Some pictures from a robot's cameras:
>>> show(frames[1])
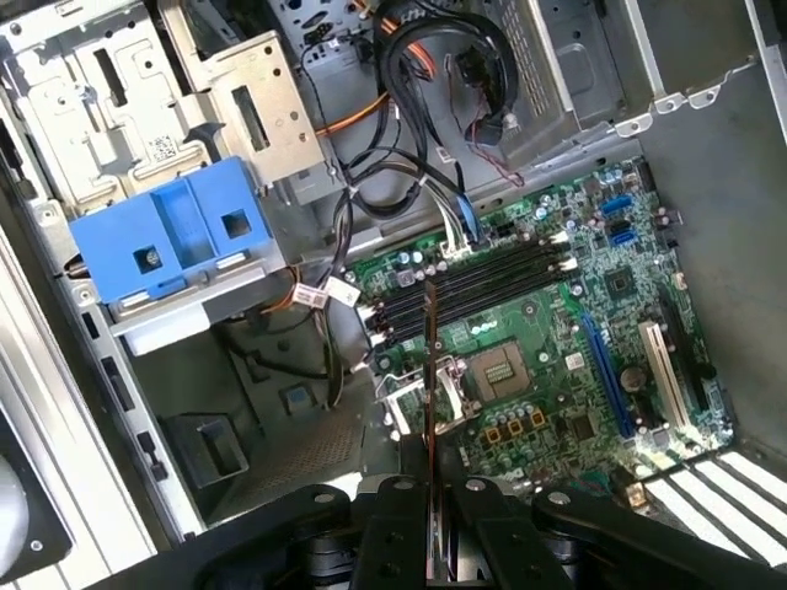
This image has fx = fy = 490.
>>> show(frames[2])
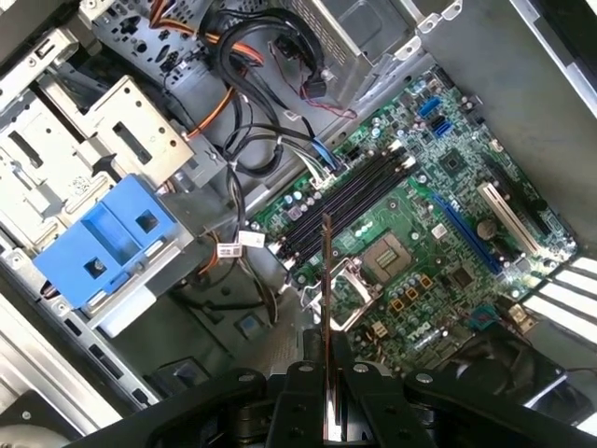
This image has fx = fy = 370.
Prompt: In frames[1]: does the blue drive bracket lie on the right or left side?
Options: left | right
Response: left

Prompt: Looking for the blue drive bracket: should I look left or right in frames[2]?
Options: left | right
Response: left

